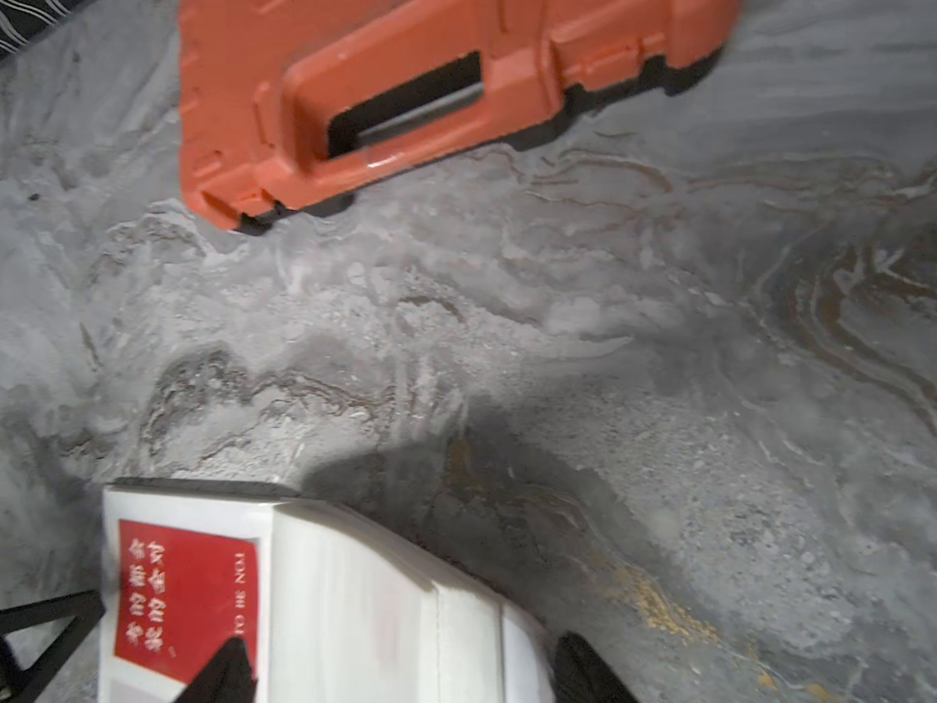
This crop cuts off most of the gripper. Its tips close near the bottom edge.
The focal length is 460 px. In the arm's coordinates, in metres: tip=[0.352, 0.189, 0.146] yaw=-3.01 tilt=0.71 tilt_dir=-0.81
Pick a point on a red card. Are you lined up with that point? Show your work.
Red card: at (187, 574)
Spot straight below the gripper: (539, 547)
Error right in the picture ≈ -0.208 m
Error up in the picture ≈ -0.031 m
Picture right, in the arm's axes = (cos(yaw), sin(yaw)) = (cos(-3.01), sin(-3.01)) = (-0.991, -0.131)
Picture up, in the arm's axes = (-sin(yaw), cos(yaw)) = (0.131, -0.991)
Move = error right × picture right + error up × picture up = -0.208 × (-0.991, -0.131) + (-0.031) × (0.131, -0.991) = (0.202, 0.058) m
Goal = tip + move = (0.352, 0.189) + (0.202, 0.058) = (0.554, 0.247) m
Length of the move = √(0.202² + 0.058²) = 0.210 m
Lined up (within 0.02 m)? 0.210 ≥ 0.02, so no
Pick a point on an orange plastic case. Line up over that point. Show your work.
Orange plastic case: at (284, 61)
Spot straight below the gripper: (539, 547)
Error right in the picture ≈ -0.104 m
Error up in the picture ≈ 0.217 m
Picture right, in the arm's axes = (cos(yaw), sin(yaw)) = (cos(-3.01), sin(-3.01)) = (-0.991, -0.131)
Picture up, in the arm's axes = (-sin(yaw), cos(yaw)) = (0.131, -0.991)
Move = error right × picture right + error up × picture up = -0.104 × (-0.991, -0.131) + 0.217 × (0.131, -0.991) = (0.131, -0.201) m
Goal = tip + move = (0.352, 0.189) + (0.131, -0.201) = (0.483, -0.012) m
Length of the move = √(0.131² + (-0.201)²) = 0.240 m
Lined up already (within 0.02 m)? 0.240 ≥ 0.02, so no
